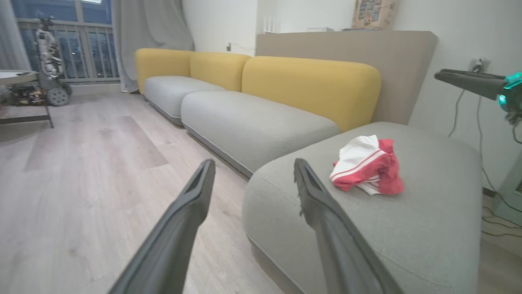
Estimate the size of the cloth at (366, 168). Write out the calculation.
Real span ≈ 14.3 cm
Opposite edges: (366, 136), (367, 192)
Span in the image = √((367 - 366)² + (192 - 136)²) = 56 px
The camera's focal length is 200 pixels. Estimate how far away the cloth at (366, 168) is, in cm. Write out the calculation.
Distance from the camera = focal length · real span / span in the image = 200 · 14.3 / 56 = 51.1 cm
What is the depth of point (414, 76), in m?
1.133
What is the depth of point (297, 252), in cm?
49.0
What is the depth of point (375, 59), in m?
1.262
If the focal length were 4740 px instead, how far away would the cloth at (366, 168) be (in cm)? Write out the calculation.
Distance from the camera = focal length · real span / span in the image = 4740 · 14.3 / 56 = 1210.4 cm
